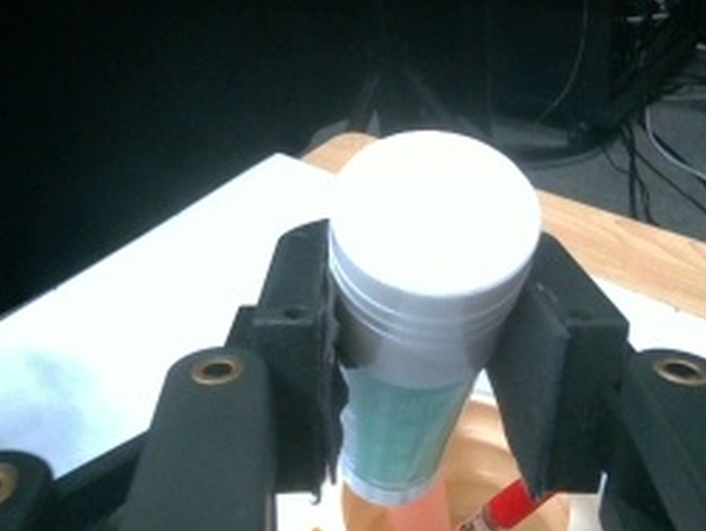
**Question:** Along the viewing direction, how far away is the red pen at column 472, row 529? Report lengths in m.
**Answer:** approximately 0.229 m

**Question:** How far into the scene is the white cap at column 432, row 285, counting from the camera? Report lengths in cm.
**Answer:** approximately 7.5 cm

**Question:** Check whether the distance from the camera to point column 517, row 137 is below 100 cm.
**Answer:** no

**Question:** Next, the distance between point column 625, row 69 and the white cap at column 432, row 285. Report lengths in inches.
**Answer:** approximately 71.7 in

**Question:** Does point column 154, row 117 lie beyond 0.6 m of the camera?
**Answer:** yes

